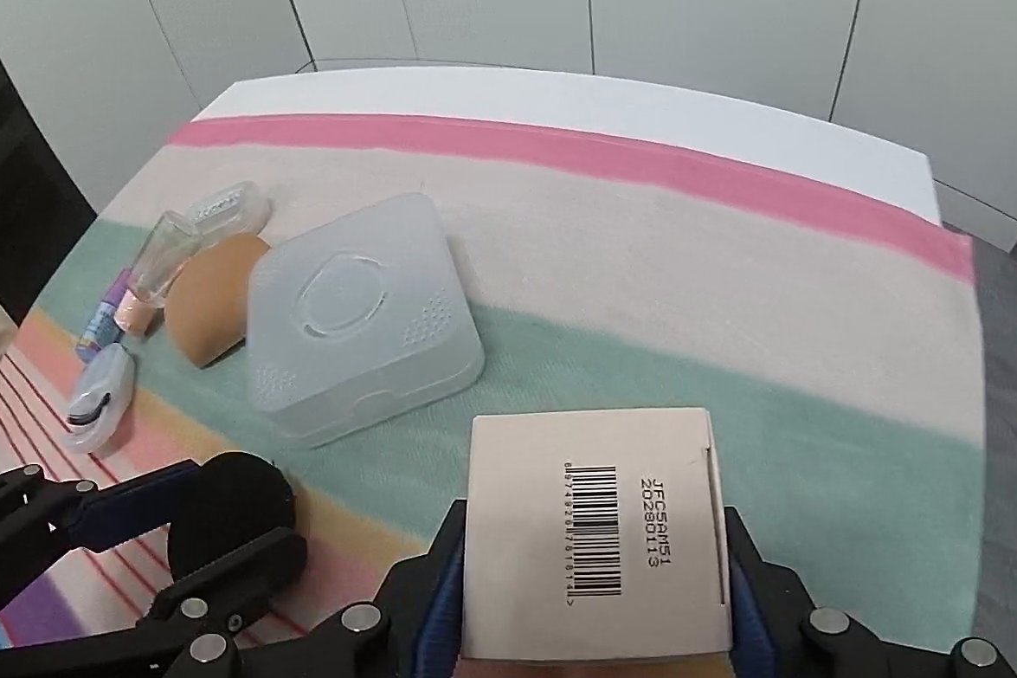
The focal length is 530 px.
Prompt: Would you mind estimating how wide the white box at x=593, y=515 is? Use cm. Answer in JSON.
Response: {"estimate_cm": 5}

